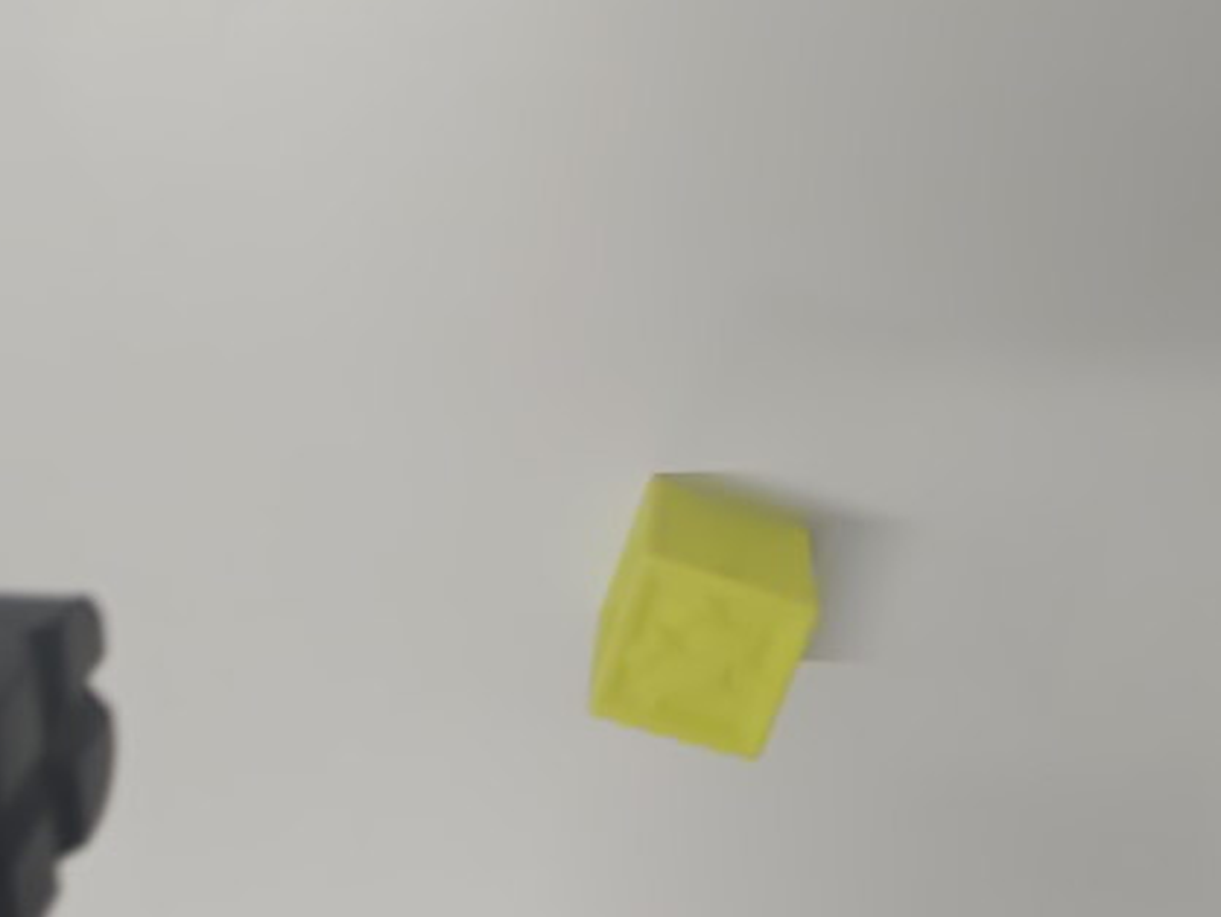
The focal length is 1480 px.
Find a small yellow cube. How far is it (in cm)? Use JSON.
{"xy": [714, 600], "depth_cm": 42.9}
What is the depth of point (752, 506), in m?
0.478
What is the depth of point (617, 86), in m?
0.438
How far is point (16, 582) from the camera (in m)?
0.487
